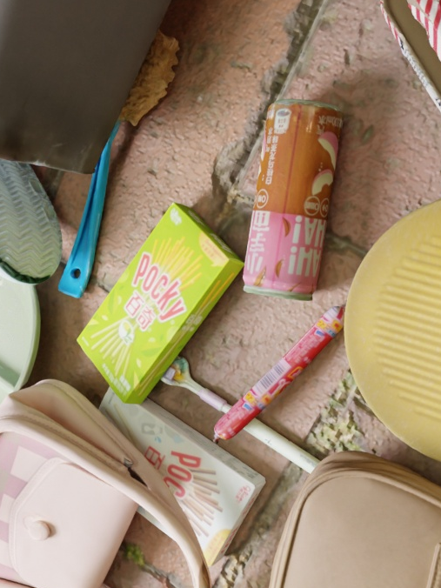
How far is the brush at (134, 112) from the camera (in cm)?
70.2
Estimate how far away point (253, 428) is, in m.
0.643
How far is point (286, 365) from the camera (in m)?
0.620
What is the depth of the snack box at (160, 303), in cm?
67.5
